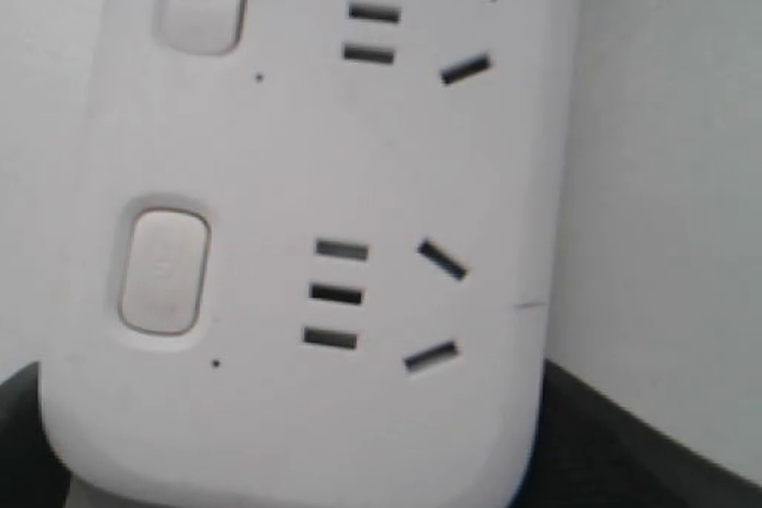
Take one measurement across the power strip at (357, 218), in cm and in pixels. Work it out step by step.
Actual size ≈ 6.6 cm
Opposite edges: (79, 190), (554, 238)
Size in the image = √((554 − 79)² + (238 − 190)²) = 477 px
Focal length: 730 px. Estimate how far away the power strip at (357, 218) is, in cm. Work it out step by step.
Depth = focal length × actual size / size in the image = 730 × 6.6 / 477 = 10.1 cm
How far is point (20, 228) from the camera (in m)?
0.134
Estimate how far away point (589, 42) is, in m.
0.135
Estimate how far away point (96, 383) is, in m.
0.098
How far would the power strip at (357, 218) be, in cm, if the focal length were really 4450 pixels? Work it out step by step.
Depth = focal length × actual size / size in the image = 4450 × 6.6 / 477 = 61.6 cm
